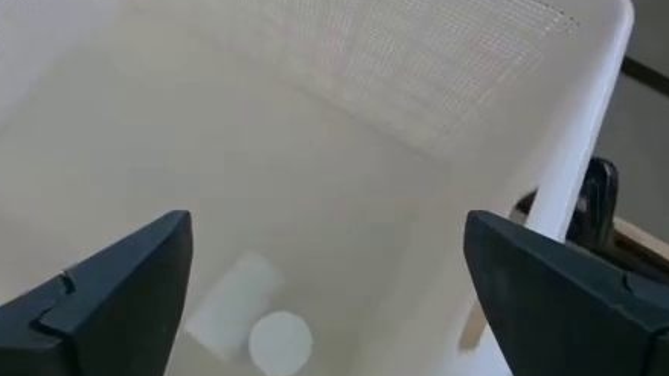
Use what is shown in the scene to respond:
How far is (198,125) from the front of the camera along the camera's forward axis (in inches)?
16.02

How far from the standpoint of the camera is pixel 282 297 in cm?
36.8

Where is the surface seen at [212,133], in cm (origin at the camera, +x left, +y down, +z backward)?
(10.2, -4.6, -40.6)

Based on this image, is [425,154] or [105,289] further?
[425,154]

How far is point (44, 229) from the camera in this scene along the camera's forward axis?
36.0cm

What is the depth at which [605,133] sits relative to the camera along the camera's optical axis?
4.893 ft

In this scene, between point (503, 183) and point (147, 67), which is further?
point (147, 67)

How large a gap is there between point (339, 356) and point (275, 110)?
0.20 m

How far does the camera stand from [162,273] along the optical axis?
0.280ft

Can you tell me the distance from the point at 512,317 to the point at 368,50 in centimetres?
29.0

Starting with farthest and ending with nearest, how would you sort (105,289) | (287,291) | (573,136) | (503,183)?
(287,291)
(503,183)
(573,136)
(105,289)

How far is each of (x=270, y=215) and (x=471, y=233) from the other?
0.953 ft

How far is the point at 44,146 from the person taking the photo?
37.9 cm

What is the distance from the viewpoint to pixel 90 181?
0.38 m

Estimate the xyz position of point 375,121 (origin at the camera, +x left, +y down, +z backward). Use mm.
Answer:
(-34, -57, -420)

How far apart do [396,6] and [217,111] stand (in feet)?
0.59

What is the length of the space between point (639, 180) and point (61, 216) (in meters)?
1.51

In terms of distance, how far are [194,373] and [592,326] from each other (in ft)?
1.05

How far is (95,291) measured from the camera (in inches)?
2.65

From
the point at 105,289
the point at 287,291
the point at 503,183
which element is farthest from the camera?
the point at 287,291

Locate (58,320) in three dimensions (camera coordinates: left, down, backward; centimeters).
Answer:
(3.4, 1.6, -5.9)

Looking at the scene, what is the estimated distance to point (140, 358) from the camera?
79mm

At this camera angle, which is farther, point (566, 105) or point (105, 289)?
point (566, 105)
